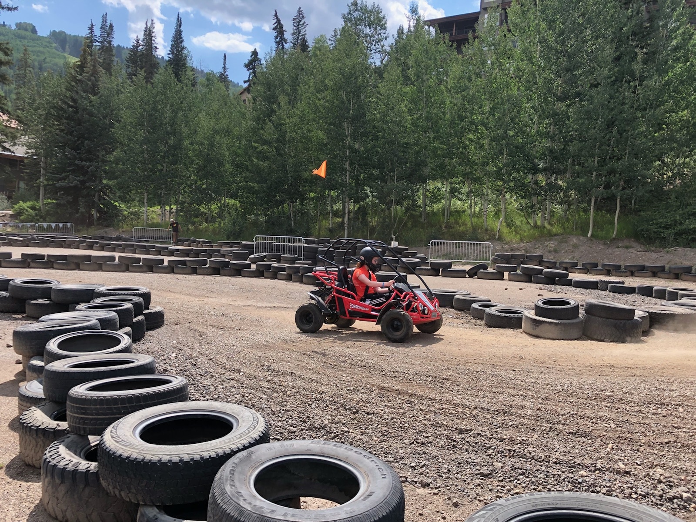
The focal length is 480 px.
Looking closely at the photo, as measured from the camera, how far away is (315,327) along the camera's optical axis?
8578 millimetres

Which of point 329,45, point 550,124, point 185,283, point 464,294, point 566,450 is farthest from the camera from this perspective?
point 329,45

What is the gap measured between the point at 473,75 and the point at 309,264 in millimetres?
17797

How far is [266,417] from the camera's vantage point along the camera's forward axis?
4.88m

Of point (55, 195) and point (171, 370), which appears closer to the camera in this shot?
point (171, 370)

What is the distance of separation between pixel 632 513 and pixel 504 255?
19.0m

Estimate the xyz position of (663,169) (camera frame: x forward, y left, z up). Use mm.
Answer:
(25781, -16823, 4881)

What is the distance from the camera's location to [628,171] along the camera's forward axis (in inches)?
945

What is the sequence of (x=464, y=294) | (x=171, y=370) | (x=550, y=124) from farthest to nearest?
1. (x=550, y=124)
2. (x=464, y=294)
3. (x=171, y=370)

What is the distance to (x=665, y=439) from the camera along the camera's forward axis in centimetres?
429

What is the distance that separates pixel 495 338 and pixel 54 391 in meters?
6.54

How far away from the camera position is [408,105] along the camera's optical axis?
29.6 m

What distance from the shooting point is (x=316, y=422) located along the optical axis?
4703mm

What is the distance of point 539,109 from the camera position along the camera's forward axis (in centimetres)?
2572

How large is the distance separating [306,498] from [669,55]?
31069 millimetres

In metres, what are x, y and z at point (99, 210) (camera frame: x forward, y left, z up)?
(42.09, 21.64, 4.41)

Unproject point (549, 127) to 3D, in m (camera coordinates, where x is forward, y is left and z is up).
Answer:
(26.06, -10.84, 7.21)

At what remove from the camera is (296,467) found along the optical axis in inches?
125

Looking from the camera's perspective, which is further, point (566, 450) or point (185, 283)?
point (185, 283)

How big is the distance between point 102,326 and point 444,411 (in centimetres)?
513

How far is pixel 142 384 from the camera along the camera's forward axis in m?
4.66

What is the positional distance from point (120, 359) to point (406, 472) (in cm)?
323
